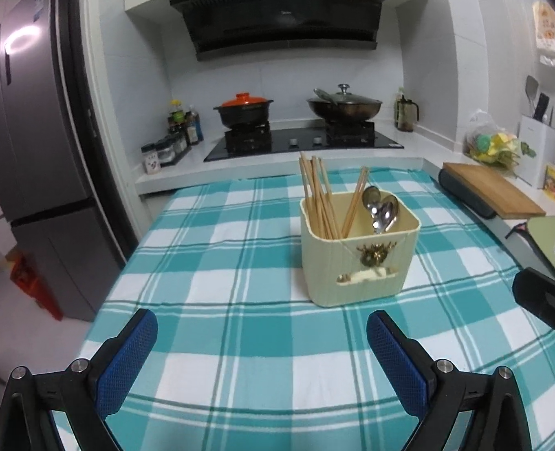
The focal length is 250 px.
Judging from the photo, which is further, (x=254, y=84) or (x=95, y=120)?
(x=254, y=84)

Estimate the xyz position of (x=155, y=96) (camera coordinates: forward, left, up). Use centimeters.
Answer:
(93.2, 53.6, 59.5)

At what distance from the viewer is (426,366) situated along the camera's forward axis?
2.50 inches

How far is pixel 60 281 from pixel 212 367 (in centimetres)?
131.8

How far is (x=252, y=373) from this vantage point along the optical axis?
27.2 cm

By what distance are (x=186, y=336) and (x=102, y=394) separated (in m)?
0.304

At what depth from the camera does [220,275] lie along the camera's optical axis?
1.420 feet

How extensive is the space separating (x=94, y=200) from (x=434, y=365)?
1004 mm

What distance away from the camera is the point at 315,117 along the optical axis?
1.226 meters

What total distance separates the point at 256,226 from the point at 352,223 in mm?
227

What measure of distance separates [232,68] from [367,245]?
46.17 inches

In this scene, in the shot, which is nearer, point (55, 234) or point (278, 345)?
point (278, 345)

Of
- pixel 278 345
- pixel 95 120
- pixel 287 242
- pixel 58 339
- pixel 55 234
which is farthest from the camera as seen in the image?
pixel 58 339

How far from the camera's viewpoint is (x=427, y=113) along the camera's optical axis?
956 mm

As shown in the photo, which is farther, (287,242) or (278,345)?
(287,242)

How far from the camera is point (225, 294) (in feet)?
1.295

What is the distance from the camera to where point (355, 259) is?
0.305 m

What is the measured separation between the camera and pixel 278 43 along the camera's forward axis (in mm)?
952

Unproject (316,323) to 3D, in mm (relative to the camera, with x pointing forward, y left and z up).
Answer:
(332, -56, -137)

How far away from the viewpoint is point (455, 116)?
2.466 feet

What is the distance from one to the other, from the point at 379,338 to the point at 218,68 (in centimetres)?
133.3

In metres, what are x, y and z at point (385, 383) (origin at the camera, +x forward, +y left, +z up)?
(0.240, -0.134, -0.187)

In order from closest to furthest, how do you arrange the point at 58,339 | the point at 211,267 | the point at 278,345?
the point at 278,345
the point at 211,267
the point at 58,339
